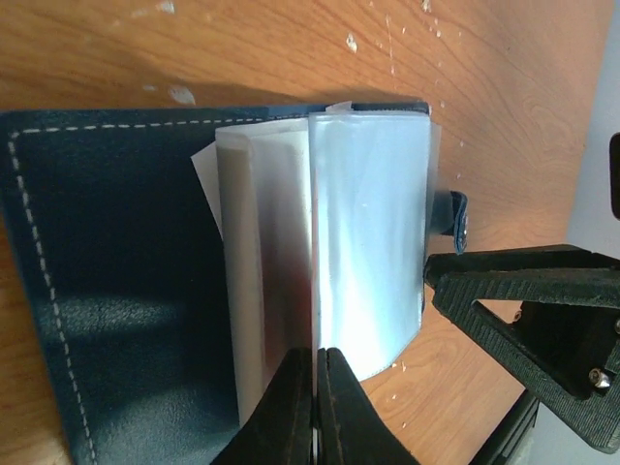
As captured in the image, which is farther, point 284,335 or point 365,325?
point 365,325

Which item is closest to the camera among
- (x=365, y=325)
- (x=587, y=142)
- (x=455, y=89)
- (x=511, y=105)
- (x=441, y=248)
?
(x=365, y=325)

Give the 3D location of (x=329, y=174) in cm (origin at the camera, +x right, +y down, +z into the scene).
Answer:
(0.7, -1.7, 10.9)

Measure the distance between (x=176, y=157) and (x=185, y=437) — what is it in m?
0.076

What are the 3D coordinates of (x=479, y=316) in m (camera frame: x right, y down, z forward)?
(0.070, 0.034, 0.153)

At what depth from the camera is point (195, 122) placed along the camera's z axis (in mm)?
90

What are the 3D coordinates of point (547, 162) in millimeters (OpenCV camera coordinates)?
(241, -71, 376)

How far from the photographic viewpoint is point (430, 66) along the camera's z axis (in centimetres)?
17.0

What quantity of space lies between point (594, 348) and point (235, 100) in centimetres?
15.6

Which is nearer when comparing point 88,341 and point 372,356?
point 88,341

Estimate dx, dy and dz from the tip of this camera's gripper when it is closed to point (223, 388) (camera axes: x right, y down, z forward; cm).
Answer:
(-2.6, 1.1, 1.6)

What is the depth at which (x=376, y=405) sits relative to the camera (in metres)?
0.188

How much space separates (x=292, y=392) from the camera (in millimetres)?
70

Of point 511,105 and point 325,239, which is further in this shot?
point 511,105

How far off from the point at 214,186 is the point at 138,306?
34mm

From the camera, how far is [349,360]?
5.20 inches

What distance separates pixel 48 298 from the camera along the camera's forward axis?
2.88 inches

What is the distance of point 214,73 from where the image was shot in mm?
92

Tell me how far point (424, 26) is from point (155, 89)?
12.8cm

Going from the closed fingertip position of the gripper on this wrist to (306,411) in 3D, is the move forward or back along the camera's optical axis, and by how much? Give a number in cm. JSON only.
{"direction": "back", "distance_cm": 2.8}

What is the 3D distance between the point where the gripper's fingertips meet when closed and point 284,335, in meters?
0.014

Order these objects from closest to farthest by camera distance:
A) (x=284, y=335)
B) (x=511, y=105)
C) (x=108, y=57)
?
(x=108, y=57) → (x=284, y=335) → (x=511, y=105)

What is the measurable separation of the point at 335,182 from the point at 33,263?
0.075 metres

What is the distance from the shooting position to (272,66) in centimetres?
10.5

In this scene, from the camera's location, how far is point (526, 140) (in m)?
0.307

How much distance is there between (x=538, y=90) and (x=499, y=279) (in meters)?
0.235

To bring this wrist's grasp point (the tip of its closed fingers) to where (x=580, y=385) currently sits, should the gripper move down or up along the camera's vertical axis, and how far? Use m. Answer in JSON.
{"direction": "down", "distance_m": 0.023}
